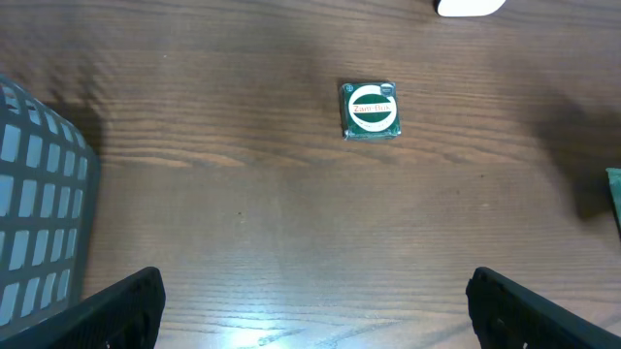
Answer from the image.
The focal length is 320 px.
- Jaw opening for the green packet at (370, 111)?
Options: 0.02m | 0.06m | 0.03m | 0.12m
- 0.06m
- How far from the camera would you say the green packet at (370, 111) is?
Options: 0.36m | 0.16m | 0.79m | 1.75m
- 0.36m
